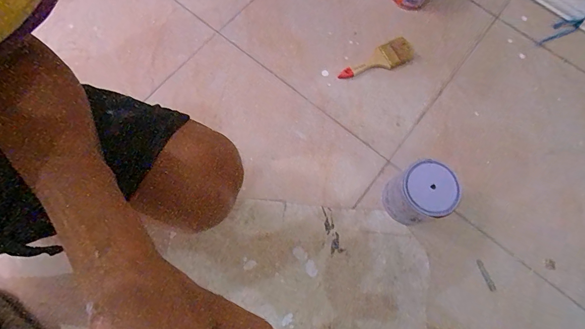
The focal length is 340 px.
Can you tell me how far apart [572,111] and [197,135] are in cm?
86.8

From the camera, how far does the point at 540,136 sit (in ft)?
2.540

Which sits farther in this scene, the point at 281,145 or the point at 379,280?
the point at 281,145

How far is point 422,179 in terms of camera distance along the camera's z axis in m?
0.600

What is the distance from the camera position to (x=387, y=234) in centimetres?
68.2

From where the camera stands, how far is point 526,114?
2.600ft

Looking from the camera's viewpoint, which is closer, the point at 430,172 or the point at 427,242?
the point at 430,172

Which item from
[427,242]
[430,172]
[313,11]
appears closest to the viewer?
[430,172]

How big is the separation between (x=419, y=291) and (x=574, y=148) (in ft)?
1.595

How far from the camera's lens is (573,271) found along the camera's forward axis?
2.171ft

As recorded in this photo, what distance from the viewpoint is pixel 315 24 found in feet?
2.729

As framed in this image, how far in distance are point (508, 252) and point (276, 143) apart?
520 mm

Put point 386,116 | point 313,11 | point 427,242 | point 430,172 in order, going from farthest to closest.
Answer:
point 313,11 → point 386,116 → point 427,242 → point 430,172

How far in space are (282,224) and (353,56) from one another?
0.423m

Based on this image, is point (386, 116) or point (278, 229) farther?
point (386, 116)

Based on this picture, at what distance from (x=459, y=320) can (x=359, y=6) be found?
736 millimetres

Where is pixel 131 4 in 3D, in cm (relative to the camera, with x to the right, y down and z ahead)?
(-40.1, -39.8, 83.0)

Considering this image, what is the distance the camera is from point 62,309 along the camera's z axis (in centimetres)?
64.5

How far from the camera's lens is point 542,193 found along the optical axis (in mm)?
724

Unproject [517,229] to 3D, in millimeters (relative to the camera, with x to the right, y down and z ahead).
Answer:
(461, 132, 698)

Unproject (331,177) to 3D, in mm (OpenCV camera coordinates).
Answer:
(81, 27, 716)

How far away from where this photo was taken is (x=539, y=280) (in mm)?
665

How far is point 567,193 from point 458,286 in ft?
1.037
